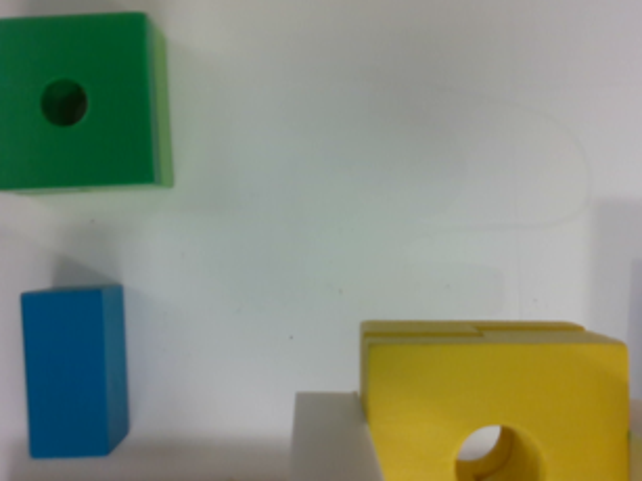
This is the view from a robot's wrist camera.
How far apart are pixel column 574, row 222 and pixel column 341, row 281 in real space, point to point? 0.096 m.
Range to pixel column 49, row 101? 0.234 m.
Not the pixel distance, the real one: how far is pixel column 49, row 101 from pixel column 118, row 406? 0.117 m.
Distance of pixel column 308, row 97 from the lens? 0.258 m.
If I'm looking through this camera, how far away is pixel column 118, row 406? 0.248 m.
